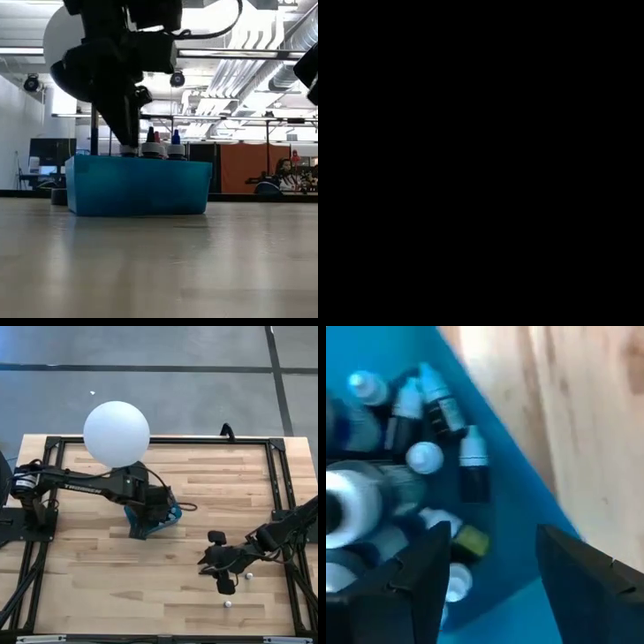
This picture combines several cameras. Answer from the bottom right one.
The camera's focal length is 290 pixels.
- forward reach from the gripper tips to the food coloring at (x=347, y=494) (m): 0.007
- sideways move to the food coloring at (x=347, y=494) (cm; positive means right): -5.9
